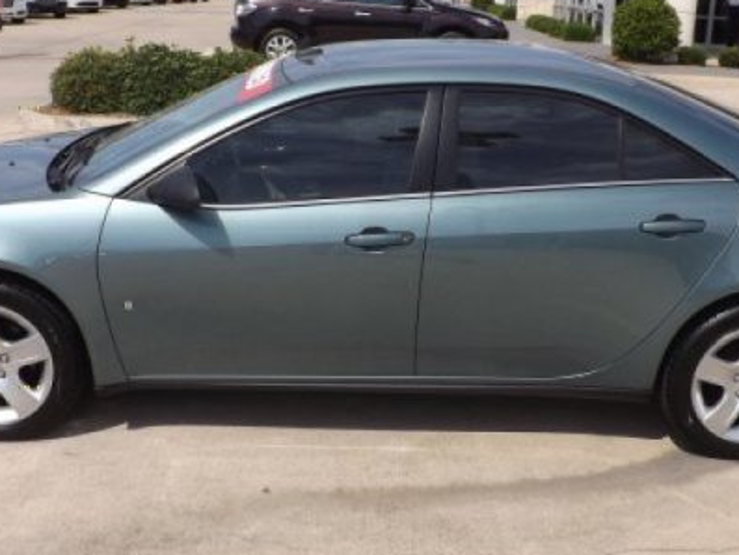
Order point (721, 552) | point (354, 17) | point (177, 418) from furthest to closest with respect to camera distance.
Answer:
point (354, 17) → point (177, 418) → point (721, 552)

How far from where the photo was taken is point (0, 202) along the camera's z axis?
4.61m

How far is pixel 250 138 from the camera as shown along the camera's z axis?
4560 mm

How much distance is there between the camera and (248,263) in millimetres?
4428

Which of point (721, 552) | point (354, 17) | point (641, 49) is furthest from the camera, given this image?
point (641, 49)

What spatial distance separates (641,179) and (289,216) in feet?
4.53

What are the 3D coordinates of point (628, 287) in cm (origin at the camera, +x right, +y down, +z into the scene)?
(100, 4, 447)

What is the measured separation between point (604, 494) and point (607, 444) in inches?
19.1

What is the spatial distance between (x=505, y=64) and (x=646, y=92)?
0.59m

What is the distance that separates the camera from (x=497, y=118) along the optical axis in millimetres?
4558

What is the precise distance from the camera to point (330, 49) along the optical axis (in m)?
5.38

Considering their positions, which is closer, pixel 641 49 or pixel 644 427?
pixel 644 427

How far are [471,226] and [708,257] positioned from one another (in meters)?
0.93

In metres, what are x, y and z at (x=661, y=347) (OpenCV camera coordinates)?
(1.16, 0.28, 4.56)

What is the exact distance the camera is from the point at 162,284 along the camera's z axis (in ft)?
14.6

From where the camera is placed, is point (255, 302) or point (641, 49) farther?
point (641, 49)

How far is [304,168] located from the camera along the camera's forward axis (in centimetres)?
453

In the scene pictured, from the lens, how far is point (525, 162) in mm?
4523

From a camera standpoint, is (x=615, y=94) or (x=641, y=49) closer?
(x=615, y=94)

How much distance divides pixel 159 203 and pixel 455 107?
121 centimetres

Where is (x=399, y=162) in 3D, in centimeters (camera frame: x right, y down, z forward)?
(12, -44, 450)

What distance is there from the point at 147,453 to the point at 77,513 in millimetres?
525

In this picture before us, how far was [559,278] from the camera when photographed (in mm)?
4441
